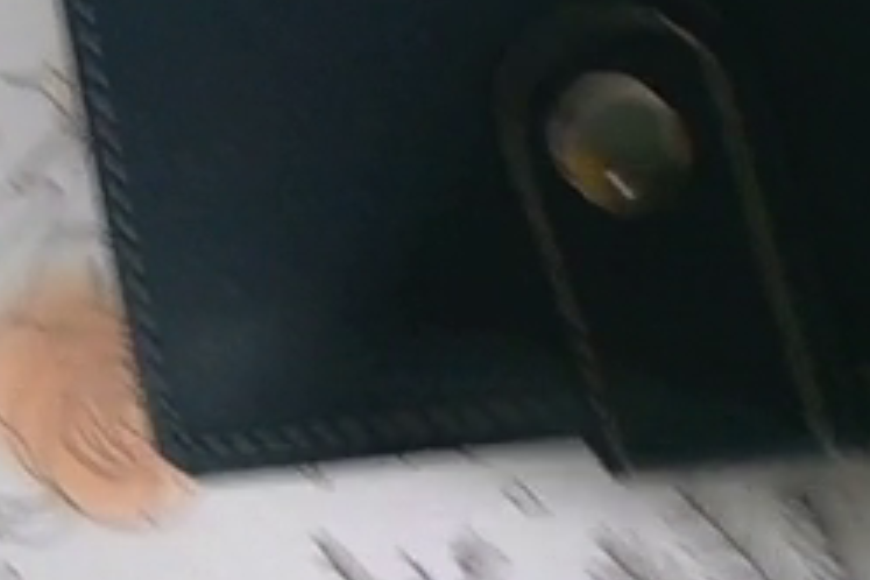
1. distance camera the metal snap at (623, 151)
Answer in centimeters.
about 10.4 cm
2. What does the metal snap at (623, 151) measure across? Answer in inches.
about 0.4 in
